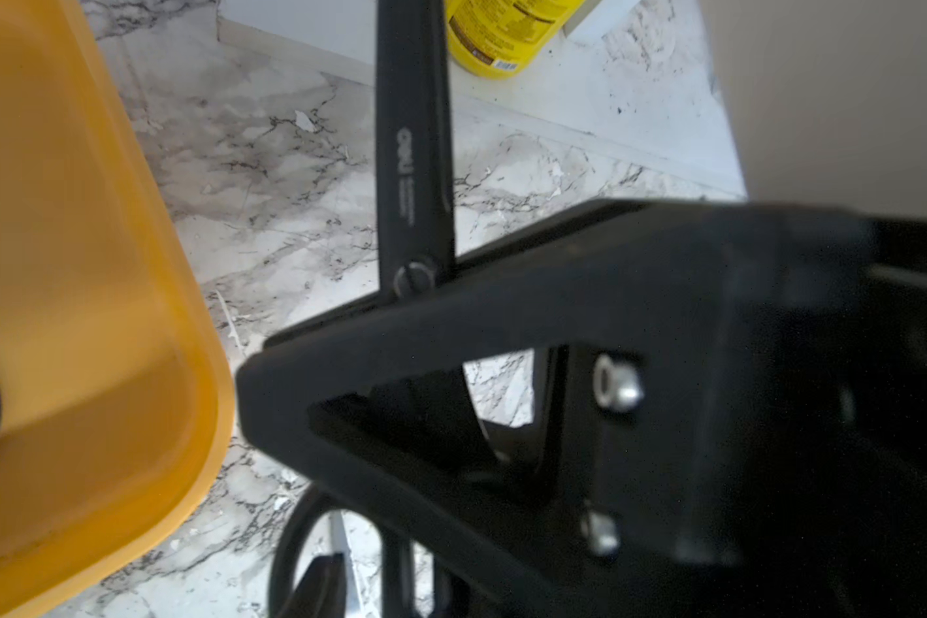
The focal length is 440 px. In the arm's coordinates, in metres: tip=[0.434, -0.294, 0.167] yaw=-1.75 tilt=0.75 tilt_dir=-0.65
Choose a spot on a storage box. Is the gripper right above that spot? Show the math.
Storage box: at (8, 132)
Where the gripper would land: (403, 575)
Error right in the picture ≈ -0.134 m
Error up in the picture ≈ 0.150 m
Picture right, in the arm's axes = (cos(yaw), sin(yaw)) = (cos(-1.75), sin(-1.75)) = (-0.178, -0.984)
Picture up, in the arm's axes = (-sin(yaw), cos(yaw)) = (0.984, -0.178)
Move = error right × picture right + error up × picture up = -0.134 × (-0.178, -0.984) + 0.150 × (0.984, -0.178) = (0.171, 0.105) m
New position = tip + move = (0.434, -0.294) + (0.171, 0.105) = (0.605, -0.189) m
Distance to move = √(0.171² + 0.105²) = 0.201 m
Lined up (within 0.02 m)? 0.201 ≥ 0.02, so no
